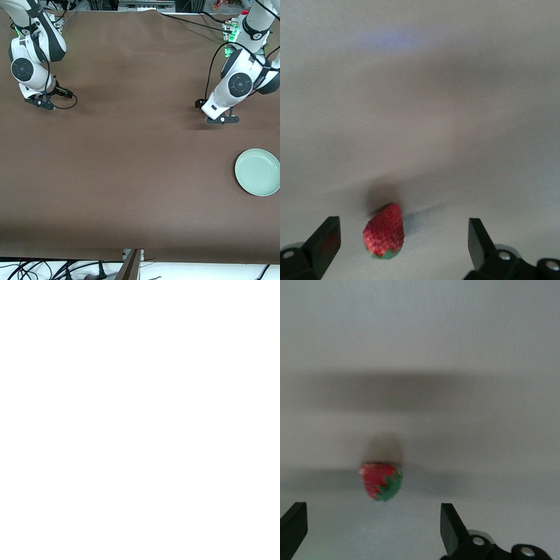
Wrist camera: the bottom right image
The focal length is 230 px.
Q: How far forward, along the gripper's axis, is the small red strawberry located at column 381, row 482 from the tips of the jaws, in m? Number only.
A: 0.008
